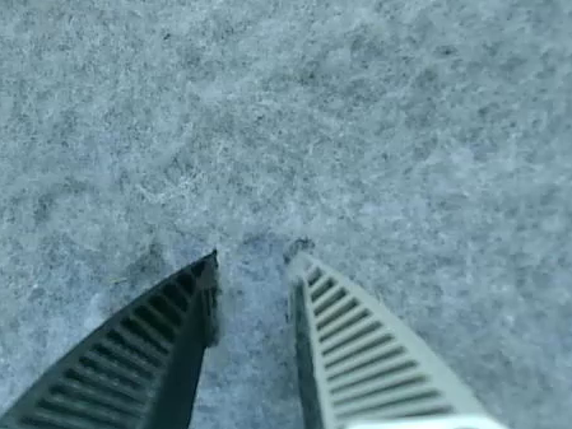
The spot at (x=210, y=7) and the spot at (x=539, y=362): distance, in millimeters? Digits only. 102
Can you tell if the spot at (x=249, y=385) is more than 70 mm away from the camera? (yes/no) yes
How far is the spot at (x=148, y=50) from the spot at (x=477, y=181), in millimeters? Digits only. 82
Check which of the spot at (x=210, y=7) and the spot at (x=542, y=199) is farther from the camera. spot at (x=210, y=7)
